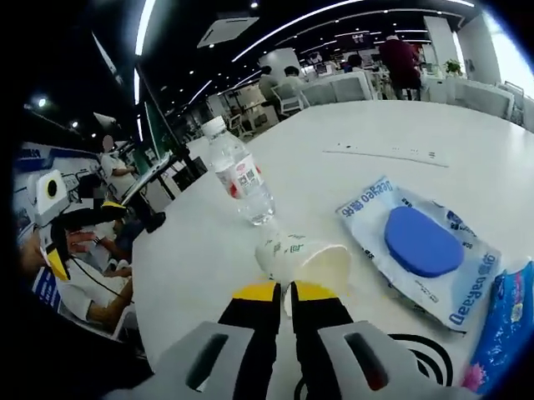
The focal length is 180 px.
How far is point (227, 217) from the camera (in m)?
0.366
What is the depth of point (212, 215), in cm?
40.3
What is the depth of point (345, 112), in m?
0.678
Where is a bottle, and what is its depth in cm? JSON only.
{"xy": [238, 172], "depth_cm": 24.1}
